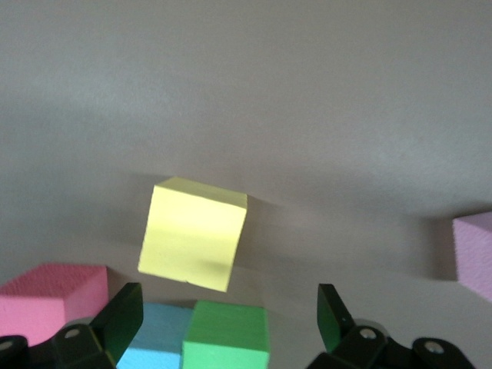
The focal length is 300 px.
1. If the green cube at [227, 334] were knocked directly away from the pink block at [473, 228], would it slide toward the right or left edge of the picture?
Left.
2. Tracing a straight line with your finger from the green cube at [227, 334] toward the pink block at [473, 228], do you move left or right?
Right.
